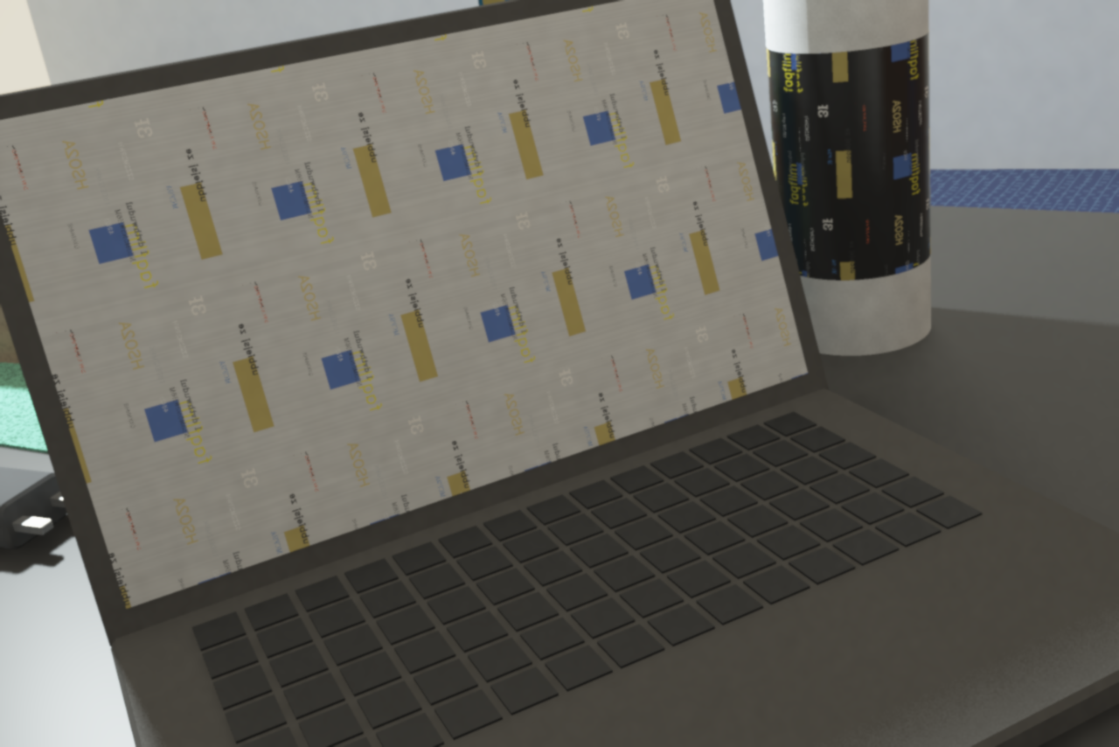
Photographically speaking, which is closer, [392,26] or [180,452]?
[180,452]

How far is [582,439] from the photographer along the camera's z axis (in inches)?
19.56

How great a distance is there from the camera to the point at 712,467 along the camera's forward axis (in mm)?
488

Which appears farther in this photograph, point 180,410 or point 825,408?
point 825,408

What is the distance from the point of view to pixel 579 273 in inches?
19.57

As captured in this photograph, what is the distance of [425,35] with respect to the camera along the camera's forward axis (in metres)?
0.474

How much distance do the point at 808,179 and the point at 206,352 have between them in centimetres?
29.6

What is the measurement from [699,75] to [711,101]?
0.039 ft

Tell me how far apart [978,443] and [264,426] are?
0.292 m

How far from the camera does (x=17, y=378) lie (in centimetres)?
72.4

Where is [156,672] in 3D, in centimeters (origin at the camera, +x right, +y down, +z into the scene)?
(-13.6, 10.1, 40.6)

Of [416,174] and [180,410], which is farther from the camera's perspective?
[416,174]

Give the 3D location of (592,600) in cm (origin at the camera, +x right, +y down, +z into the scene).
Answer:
(1.1, 7.8, 41.1)

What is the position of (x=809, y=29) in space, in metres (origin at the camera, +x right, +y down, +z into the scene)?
(0.114, -0.157, 0.545)

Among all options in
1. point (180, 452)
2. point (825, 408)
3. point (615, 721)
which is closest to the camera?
point (615, 721)

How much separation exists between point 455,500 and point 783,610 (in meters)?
0.145

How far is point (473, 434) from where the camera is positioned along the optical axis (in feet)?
1.571

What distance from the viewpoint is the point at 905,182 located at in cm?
57.0

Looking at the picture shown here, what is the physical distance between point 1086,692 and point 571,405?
22.6 cm

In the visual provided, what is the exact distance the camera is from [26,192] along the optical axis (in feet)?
1.372

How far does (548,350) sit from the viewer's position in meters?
0.492

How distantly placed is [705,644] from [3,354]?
550 millimetres

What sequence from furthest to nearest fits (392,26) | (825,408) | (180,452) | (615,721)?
(825,408), (392,26), (180,452), (615,721)
